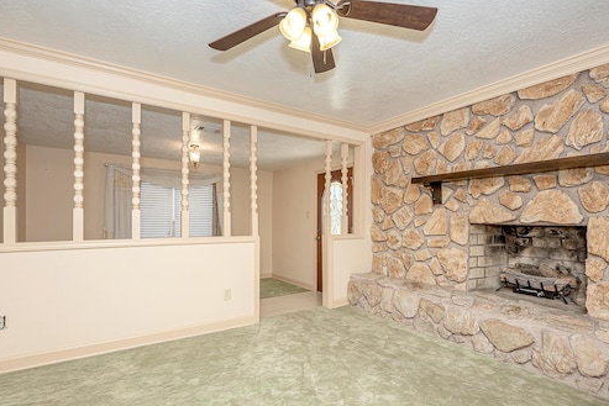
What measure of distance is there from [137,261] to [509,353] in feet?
10.5

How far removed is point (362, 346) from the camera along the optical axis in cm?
272

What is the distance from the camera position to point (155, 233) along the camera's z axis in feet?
19.2

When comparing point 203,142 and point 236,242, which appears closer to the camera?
point 236,242

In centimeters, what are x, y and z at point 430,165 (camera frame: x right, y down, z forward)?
(143, -41, 356)

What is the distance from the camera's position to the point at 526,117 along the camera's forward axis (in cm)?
279

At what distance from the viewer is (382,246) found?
13.6 feet

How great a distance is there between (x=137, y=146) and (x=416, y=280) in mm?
3273

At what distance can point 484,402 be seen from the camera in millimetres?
1887

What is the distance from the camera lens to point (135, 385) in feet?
6.76

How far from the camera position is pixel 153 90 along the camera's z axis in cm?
293

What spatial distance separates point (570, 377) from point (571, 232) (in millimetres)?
1359

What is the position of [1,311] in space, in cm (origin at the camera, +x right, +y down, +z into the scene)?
(-223, 81, 224)

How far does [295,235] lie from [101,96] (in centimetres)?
414

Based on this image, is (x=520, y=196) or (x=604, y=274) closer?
(x=604, y=274)

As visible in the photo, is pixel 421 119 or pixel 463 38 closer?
pixel 463 38

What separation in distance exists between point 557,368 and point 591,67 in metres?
2.27

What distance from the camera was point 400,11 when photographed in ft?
4.78

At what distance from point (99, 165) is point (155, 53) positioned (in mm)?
3945

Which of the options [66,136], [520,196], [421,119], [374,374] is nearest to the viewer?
[374,374]

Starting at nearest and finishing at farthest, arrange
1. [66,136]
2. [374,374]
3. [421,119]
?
[374,374]
[421,119]
[66,136]

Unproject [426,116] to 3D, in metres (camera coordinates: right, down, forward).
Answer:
(1.40, -0.98, 3.61)

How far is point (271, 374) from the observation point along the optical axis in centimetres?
222
